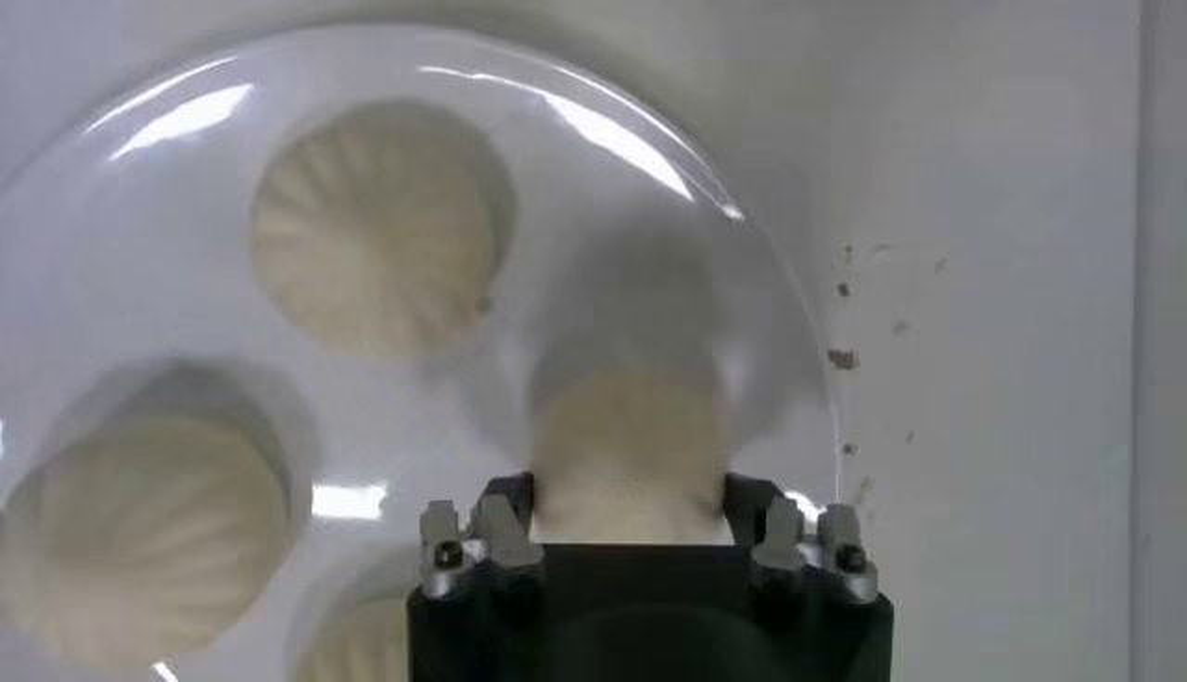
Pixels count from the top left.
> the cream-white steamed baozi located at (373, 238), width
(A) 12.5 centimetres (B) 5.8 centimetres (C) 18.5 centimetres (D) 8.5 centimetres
(D) 8.5 centimetres
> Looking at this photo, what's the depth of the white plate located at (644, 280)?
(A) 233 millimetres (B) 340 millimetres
(A) 233 millimetres
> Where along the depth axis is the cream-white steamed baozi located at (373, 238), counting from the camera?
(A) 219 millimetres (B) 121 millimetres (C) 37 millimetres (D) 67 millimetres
(A) 219 millimetres
